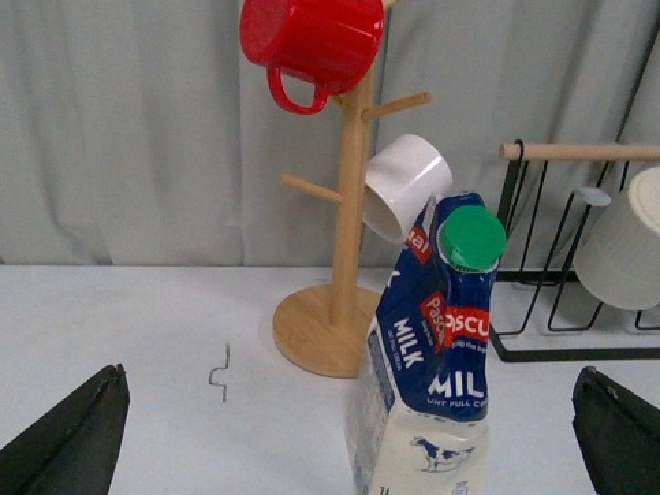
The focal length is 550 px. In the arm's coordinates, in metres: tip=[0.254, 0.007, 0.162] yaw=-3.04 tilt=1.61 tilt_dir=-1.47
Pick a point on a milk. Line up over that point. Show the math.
Milk: pixel (428, 371)
Spot straight below the gripper: below the picture
Offset right in the picture ≈ 0.066 m
Offset up in the picture ≈ 0.139 m
Picture right, in the arm's axes = (cos(yaw), sin(yaw)) = (cos(-3.04), sin(-3.04)) = (-0.995, -0.101)
Picture up, in the arm's axes = (-sin(yaw), cos(yaw)) = (0.101, -0.995)
Move = offset right * picture right + offset up * picture up = 0.066 * (-0.995, -0.101) + 0.139 * (0.101, -0.995) = (-0.052, -0.145) m
Target = tip + move = (0.254, 0.007) + (-0.052, -0.145) = (0.202, -0.138) m
Distance to move = sqrt((-0.052)^2 + (-0.145)^2) = 0.154 m
Lined up already (within 0.02 m)? 0.154 >= 0.02, so no
